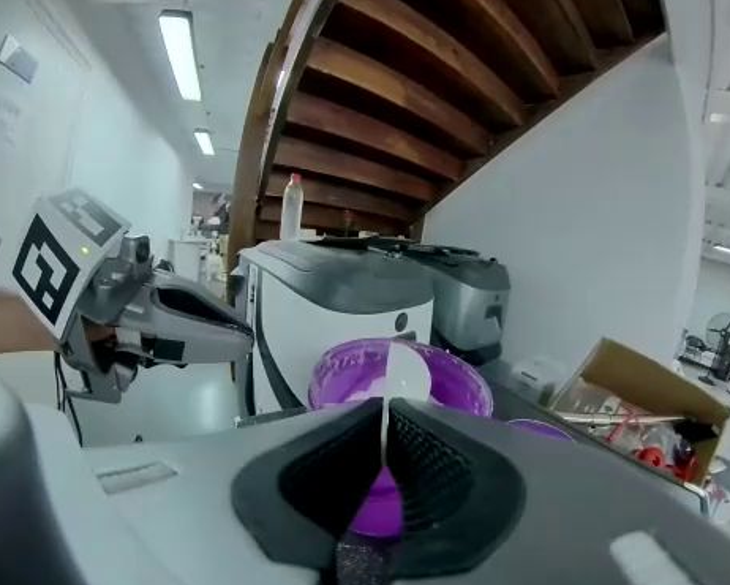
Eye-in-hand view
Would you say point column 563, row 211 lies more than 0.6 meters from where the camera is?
Yes
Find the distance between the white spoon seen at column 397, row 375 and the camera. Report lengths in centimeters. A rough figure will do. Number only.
13
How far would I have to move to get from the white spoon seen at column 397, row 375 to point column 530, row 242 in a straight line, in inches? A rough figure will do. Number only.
54
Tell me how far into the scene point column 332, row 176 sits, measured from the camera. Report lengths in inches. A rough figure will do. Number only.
53
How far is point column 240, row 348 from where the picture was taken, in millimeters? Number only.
182
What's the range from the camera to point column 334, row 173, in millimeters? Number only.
1305
